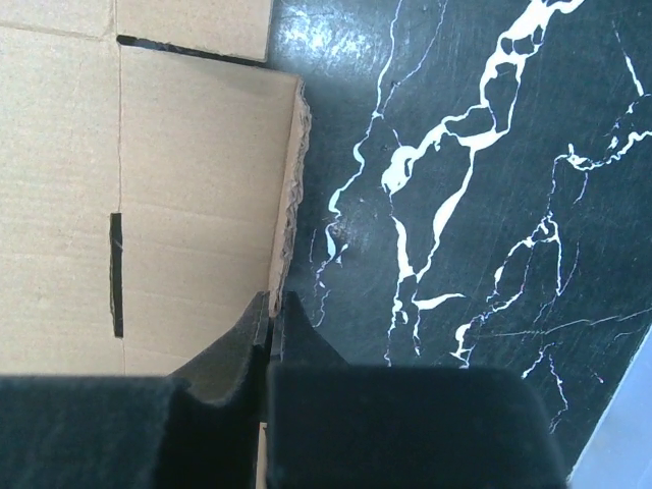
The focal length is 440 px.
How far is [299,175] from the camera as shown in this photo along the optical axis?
0.176m

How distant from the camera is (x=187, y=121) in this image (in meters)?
0.169

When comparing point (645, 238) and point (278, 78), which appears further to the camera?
point (645, 238)

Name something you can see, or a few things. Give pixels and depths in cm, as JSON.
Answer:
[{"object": "slit", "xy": [117, 275], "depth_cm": 18.7}]

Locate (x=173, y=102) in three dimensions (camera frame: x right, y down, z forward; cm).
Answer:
(-5.9, -5.4, 16.6)

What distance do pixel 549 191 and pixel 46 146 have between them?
0.208 metres

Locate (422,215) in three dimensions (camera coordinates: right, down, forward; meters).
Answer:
(0.041, -0.012, 0.193)

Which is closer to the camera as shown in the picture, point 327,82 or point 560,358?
point 327,82

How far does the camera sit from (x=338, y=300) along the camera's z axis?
204 mm

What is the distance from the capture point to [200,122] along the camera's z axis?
169mm

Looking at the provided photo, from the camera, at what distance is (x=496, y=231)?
0.652 ft

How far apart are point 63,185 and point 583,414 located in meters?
0.275

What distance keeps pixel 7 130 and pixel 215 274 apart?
0.323 ft

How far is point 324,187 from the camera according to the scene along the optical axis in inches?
7.29

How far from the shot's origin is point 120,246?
0.598ft

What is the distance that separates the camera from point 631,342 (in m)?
0.225

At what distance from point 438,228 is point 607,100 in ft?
0.271

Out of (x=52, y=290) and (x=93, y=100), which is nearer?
(x=93, y=100)
